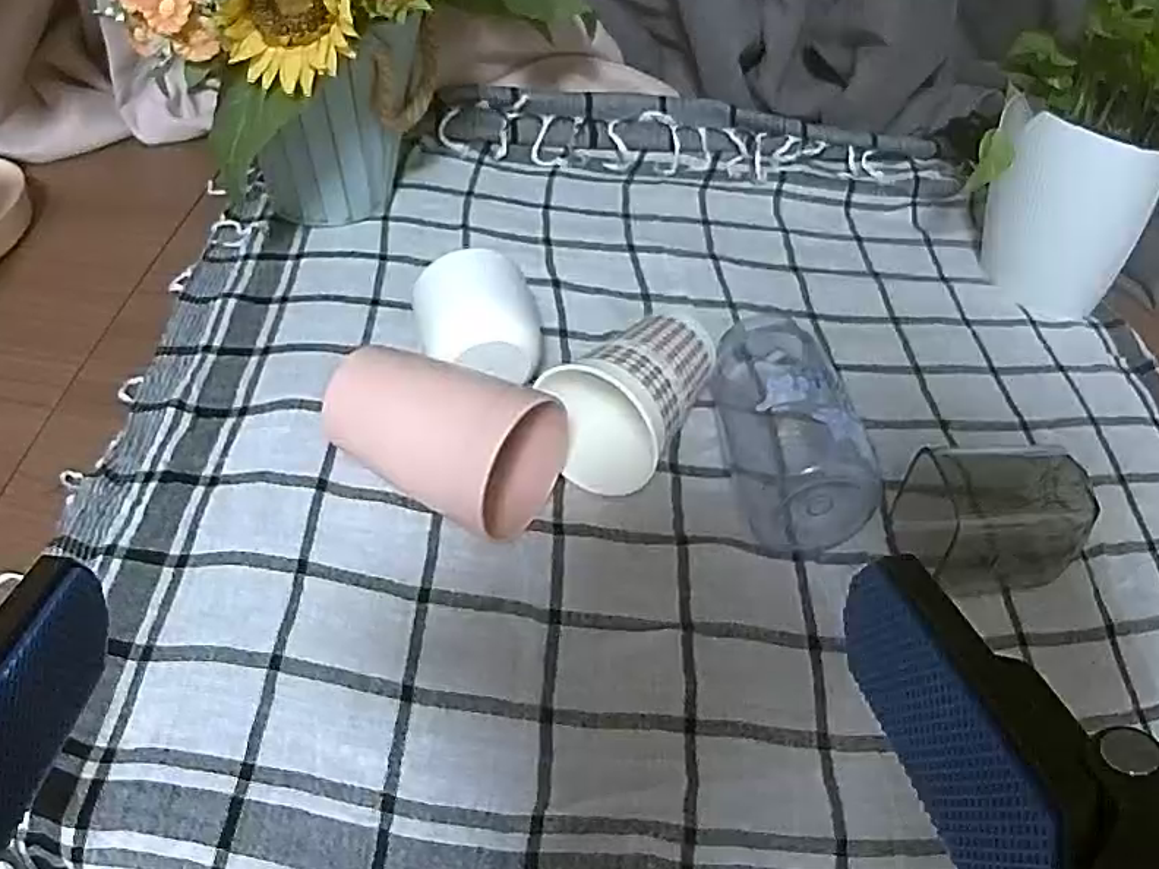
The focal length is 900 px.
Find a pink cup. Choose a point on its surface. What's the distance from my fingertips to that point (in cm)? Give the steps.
Where the fingertips would meet: at (474, 541), depth ≈ 13.1 cm
Pink cup: at (473, 446), depth ≈ 38.3 cm
Ahead = object depth - fingertip depth = 38.3 - 13.1 = 25.2 cm
Right of the fingertips ≈ -0.1 cm
Down from the fingertips ≈ 2.5 cm
Total distance = √(ahead² + right² + down²) = √(25.2² + (-0.1)² + 2.5²) = 25.3 cm
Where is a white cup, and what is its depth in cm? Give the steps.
Pixel: (473, 307)
Edge pixels: (415, 289), (539, 327)
Span in the image = √((539 - 415)² + (327 - 289)²) = 130 px
Physical span ≈ 7.3 cm
Depth = focal length · physical span / span in the image = 900 · 7.3 / 130 = 50.5 cm
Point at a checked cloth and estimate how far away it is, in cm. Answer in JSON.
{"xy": [587, 762], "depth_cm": 32.2}
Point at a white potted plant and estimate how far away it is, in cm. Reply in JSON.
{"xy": [1074, 163], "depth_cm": 49.3}
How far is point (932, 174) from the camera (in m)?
0.694
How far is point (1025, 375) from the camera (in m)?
0.514
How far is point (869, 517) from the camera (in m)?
0.394
